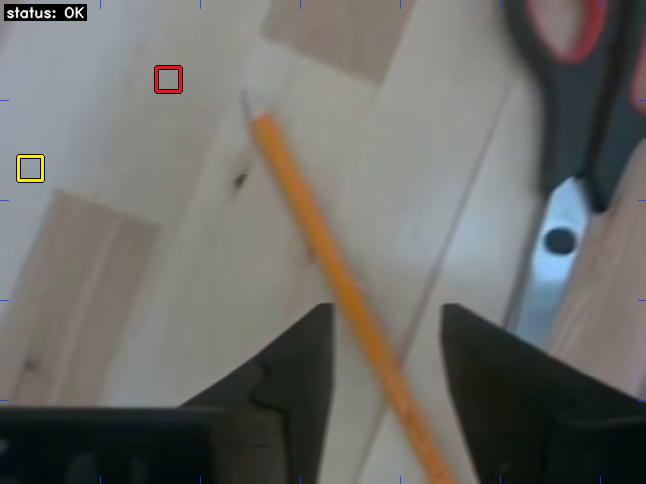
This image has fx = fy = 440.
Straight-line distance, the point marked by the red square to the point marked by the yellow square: two inches.
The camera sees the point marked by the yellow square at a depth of six inches.
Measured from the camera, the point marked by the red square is six inches away.
